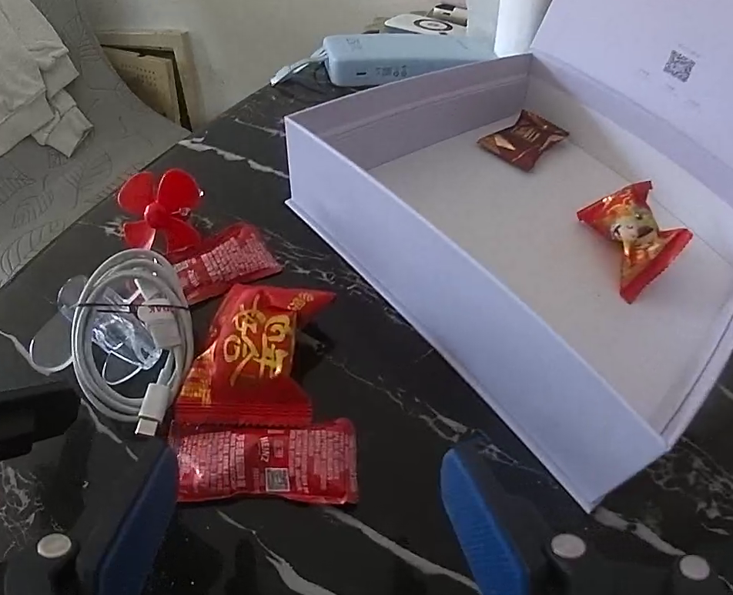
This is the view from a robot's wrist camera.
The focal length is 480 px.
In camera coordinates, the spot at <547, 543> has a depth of 75 millimeters.
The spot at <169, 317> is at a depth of 188 millimeters.
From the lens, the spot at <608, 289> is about 237 millimeters away.
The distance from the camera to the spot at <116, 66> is 850 millimeters.
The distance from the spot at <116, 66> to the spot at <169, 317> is 959 millimeters.
